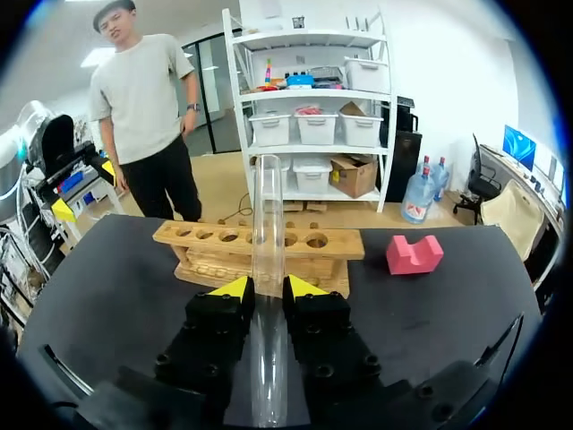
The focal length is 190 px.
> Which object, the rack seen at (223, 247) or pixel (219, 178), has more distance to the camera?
pixel (219, 178)
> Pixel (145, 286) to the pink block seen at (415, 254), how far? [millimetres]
411 mm
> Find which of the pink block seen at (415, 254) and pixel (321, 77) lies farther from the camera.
pixel (321, 77)
